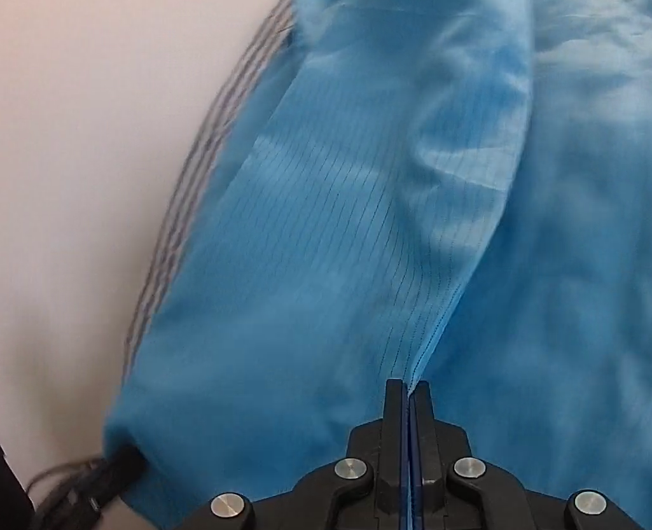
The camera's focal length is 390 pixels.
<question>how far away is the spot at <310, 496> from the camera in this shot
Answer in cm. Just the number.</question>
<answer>6.5</answer>
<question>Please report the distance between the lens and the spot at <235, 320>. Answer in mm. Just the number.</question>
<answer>158</answer>
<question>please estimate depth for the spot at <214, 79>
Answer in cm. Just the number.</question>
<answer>43.4</answer>
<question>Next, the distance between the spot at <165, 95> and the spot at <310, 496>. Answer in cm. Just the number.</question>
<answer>45.2</answer>
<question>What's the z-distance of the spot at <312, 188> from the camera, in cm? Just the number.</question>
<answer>17.0</answer>
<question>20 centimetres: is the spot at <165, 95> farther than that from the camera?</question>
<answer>yes</answer>
